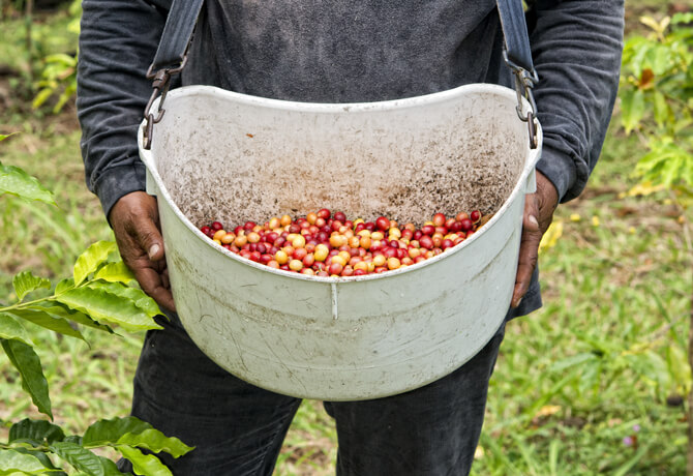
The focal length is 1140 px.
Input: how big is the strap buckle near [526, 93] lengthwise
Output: 10.2 cm.
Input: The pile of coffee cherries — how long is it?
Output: 31.8 cm.
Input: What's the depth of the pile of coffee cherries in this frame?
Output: 129.0 cm.
